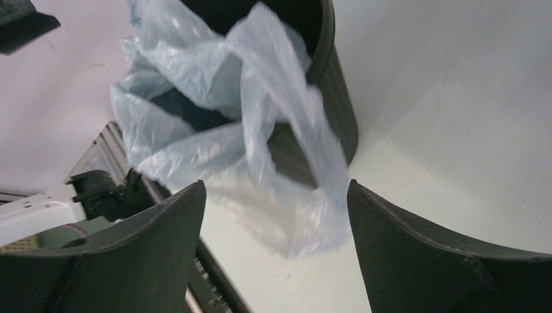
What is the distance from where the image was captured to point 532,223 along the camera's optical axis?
33.8cm

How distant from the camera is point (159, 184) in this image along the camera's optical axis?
24.93 inches

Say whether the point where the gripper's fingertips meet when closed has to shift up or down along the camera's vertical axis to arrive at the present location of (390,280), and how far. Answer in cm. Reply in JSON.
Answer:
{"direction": "down", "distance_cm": 2.5}

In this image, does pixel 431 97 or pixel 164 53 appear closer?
pixel 164 53

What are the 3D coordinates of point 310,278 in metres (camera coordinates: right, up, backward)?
(0.049, -0.189, -0.434)

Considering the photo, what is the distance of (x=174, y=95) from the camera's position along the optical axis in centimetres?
30.8

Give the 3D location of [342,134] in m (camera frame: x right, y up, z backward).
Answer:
(0.083, 0.029, -0.364)

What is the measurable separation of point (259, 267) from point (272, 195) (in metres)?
0.293

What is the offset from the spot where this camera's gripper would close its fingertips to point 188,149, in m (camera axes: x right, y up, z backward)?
(-0.073, 0.023, -0.085)

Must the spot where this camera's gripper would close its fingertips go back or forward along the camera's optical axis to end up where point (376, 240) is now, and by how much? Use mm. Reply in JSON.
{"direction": "back", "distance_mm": 44}

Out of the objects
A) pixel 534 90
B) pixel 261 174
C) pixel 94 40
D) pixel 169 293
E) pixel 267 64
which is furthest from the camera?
pixel 94 40

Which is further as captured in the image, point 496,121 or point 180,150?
point 496,121

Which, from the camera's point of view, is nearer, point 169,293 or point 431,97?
point 169,293

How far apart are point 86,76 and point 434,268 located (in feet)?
2.730

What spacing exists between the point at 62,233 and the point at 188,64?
2.331ft

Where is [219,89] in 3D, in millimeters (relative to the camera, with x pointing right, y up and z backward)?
(-56, 64, -267)

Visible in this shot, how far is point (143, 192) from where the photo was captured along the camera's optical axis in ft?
2.052

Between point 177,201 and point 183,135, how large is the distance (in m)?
0.155

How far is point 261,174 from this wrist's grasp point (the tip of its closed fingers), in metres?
0.069

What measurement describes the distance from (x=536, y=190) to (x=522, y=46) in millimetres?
208

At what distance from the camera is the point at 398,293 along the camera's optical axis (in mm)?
87

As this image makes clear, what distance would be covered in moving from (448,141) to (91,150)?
34.07 inches

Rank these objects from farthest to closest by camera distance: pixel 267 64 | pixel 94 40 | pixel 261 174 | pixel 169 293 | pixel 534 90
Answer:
pixel 94 40 → pixel 534 90 → pixel 261 174 → pixel 267 64 → pixel 169 293

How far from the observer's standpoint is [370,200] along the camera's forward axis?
0.378 feet

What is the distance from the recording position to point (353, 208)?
5.37 inches

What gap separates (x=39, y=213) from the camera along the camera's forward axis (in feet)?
1.516

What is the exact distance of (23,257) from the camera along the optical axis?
0.140ft
